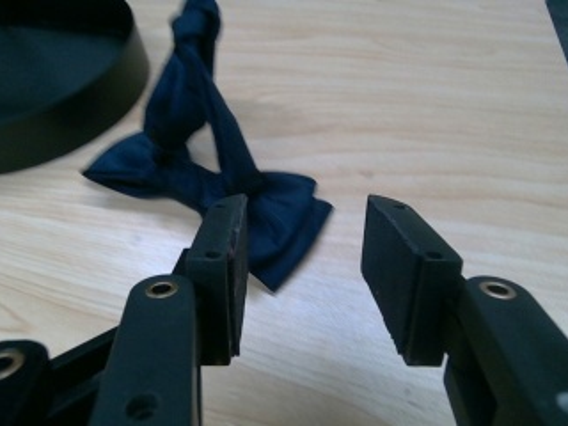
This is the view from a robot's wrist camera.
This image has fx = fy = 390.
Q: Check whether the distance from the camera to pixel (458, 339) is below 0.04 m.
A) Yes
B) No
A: B
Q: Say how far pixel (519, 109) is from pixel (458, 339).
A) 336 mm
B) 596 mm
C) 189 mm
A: C
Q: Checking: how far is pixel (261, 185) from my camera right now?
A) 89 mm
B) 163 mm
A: B
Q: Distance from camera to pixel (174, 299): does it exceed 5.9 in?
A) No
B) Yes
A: A
